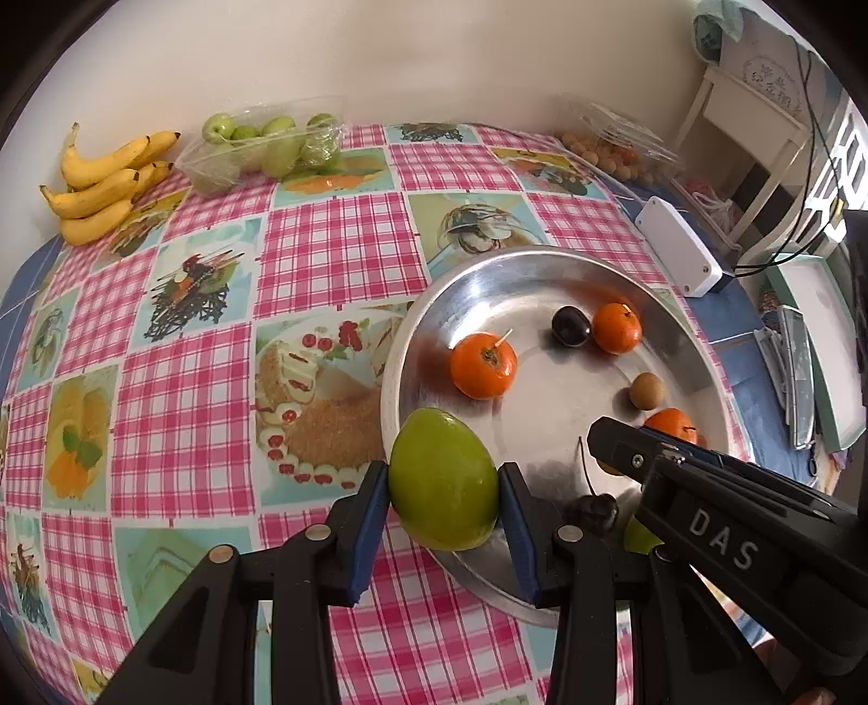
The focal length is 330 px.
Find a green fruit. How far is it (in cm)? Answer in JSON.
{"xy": [442, 480], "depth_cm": 9.8}
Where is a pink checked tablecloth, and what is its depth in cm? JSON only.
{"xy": [337, 255], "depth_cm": 22.3}
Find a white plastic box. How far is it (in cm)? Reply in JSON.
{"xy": [681, 247], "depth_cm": 25.0}
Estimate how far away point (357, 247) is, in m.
0.229
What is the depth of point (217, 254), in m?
0.215
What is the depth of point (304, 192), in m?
0.253
